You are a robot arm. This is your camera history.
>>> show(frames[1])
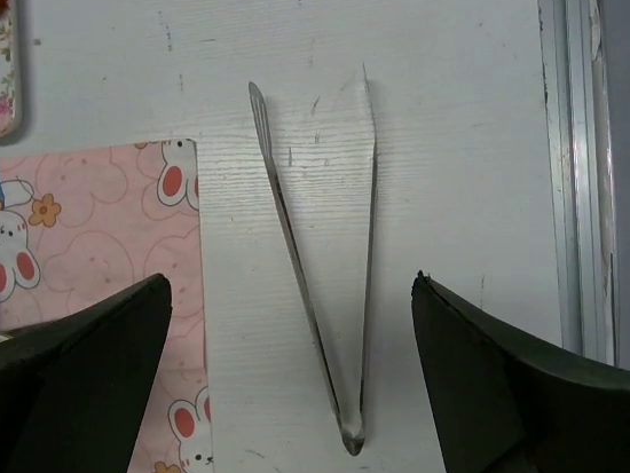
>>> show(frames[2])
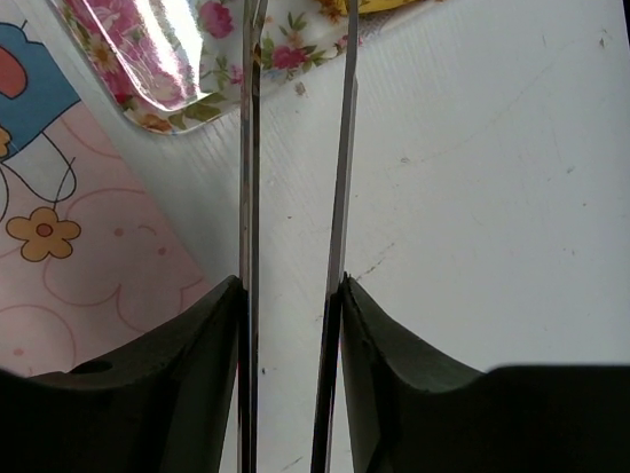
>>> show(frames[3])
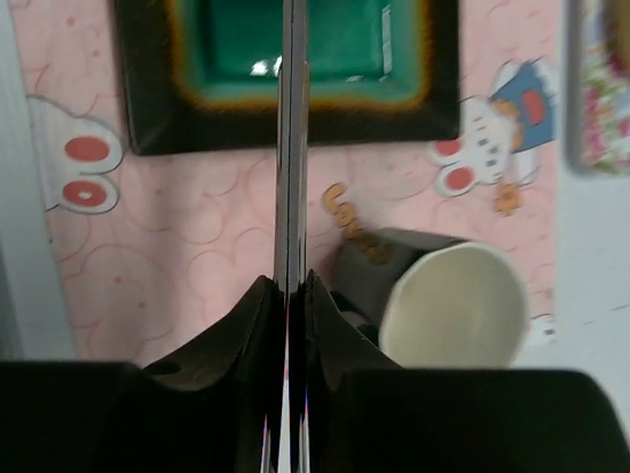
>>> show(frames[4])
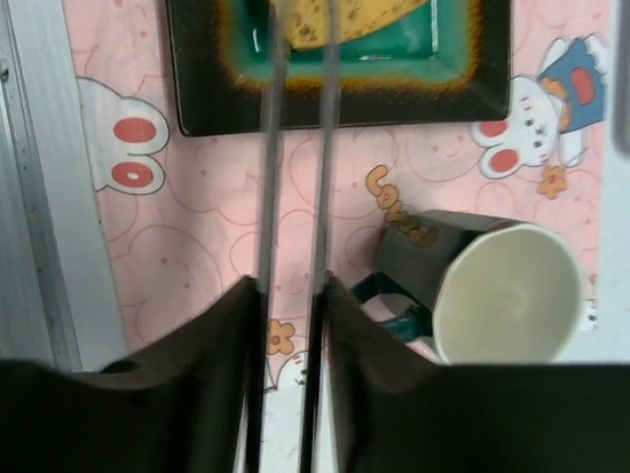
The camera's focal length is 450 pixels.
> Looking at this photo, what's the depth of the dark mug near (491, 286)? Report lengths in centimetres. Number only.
22.7
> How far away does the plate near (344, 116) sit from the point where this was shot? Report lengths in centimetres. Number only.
26.6
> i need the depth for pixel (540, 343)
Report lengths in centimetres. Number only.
23.2
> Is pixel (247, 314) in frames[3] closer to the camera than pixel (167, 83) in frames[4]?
Yes.
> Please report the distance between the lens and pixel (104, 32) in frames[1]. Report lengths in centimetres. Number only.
35.4
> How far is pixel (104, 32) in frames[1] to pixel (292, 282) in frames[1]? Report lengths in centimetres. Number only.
24.9
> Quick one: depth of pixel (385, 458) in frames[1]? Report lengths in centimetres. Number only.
33.6
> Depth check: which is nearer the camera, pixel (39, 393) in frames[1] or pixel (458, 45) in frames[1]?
pixel (39, 393) in frames[1]
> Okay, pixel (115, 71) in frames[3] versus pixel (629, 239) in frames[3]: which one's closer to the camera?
pixel (115, 71) in frames[3]
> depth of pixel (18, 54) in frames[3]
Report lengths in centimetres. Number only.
24.0
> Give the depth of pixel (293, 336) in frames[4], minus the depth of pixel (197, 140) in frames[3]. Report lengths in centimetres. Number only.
5.4
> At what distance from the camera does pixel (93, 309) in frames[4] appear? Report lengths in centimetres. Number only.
27.3
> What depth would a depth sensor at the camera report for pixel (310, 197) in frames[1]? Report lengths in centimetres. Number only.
34.0
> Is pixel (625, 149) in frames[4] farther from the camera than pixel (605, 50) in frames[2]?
Yes.
